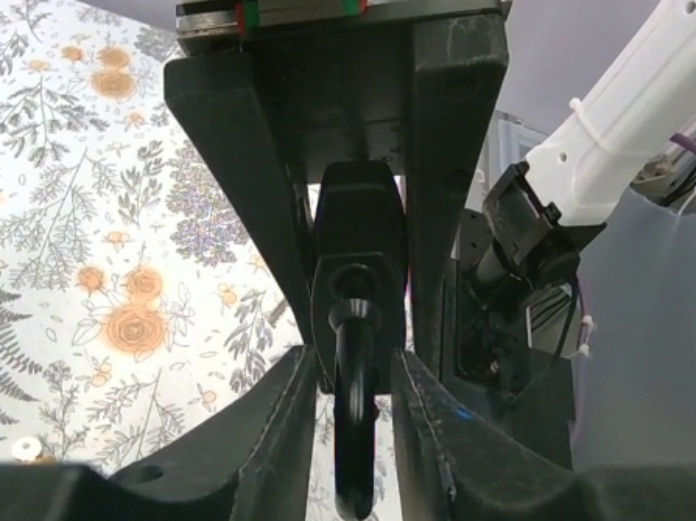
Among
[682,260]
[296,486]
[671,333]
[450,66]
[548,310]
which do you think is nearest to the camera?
[296,486]

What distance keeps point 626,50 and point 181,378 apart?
373 mm

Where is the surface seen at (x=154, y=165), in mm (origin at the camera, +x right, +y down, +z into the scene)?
(-175, -86, 560)

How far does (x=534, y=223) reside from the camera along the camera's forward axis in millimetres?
459

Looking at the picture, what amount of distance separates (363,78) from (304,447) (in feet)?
0.30

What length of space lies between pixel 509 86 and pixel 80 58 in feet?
1.58

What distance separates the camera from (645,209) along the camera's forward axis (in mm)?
750

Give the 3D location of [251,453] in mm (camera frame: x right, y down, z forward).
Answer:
(-13, 26, 82)

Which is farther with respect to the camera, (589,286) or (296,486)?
(589,286)

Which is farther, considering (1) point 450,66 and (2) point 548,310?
(2) point 548,310

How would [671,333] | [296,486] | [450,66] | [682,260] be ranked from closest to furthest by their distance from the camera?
[296,486] → [450,66] → [671,333] → [682,260]

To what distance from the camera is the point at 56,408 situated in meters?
0.41

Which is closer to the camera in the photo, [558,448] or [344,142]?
[344,142]

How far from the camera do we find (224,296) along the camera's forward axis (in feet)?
1.63

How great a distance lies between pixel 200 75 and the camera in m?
0.14

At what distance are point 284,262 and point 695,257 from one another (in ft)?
2.27

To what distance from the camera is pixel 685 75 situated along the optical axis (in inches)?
13.97

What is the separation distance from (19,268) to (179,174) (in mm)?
161

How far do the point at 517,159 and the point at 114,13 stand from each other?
0.48 metres

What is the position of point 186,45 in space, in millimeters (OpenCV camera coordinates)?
(-39, -51, 148)

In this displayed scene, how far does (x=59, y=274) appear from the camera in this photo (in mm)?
466

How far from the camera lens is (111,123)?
1.889ft

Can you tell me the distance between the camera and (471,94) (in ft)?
0.47
